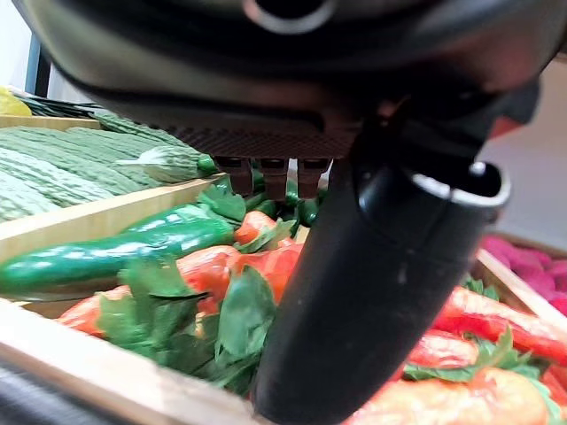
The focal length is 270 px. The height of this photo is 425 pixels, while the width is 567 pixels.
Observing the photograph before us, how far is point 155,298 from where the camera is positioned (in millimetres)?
125

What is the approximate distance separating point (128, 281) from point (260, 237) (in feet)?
0.39

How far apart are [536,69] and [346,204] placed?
0.04m

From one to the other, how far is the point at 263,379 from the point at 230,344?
0.04 meters

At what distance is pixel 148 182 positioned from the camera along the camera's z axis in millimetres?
287

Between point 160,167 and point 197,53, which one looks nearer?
point 197,53

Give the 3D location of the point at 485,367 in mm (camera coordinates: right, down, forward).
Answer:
(101, 78, 143)

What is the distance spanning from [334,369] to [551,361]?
0.19m

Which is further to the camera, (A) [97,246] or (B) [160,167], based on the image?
(B) [160,167]

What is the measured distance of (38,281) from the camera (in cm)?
14.3

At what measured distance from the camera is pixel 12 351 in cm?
9.0

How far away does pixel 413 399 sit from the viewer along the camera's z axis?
12.1 cm

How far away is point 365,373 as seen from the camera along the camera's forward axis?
64 mm

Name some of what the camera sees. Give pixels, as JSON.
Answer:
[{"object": "carrots", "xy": [460, 319]}, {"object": "long green pepper", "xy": [106, 258]}]

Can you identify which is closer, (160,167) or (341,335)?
(341,335)

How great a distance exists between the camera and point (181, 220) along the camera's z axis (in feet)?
0.78

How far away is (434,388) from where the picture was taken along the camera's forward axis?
12.8 cm

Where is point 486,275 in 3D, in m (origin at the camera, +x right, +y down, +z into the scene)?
(0.207, 0.058, 0.293)
